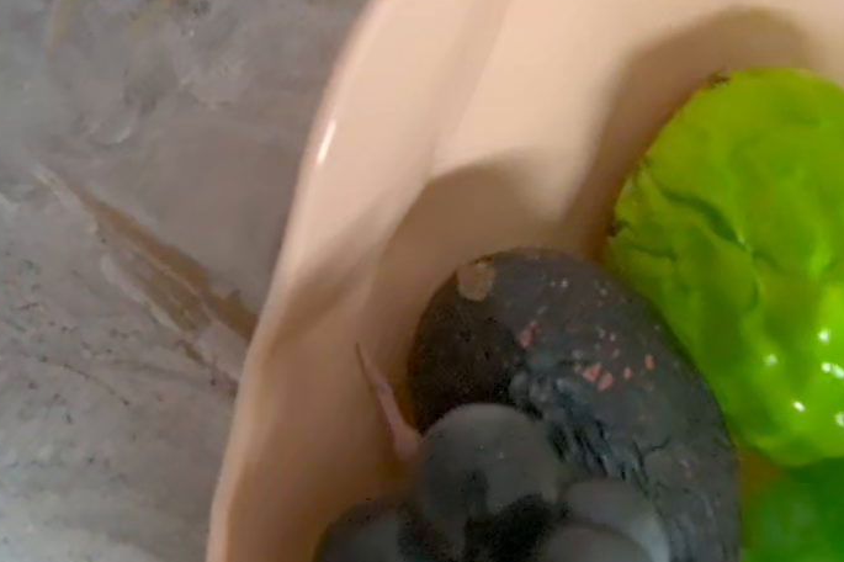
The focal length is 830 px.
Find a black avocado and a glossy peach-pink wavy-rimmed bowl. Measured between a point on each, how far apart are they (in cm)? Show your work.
Black avocado: at (534, 334), depth ≈ 13.0 cm
Glossy peach-pink wavy-rimmed bowl: at (526, 52), depth ≈ 14.0 cm
Offset across the image ≈ 4.4 cm
Depth offset = 14.0 - 13.0 = 1.0 cm
Straight-line distance = √(offset across the image² + depth offset²) = √(4.4² + 1.0²) = 4.5 cm
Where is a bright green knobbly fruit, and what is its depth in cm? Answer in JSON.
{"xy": [789, 216], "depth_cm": 15.1}
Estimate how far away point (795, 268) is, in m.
0.149
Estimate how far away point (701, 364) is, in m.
0.159
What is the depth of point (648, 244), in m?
0.168
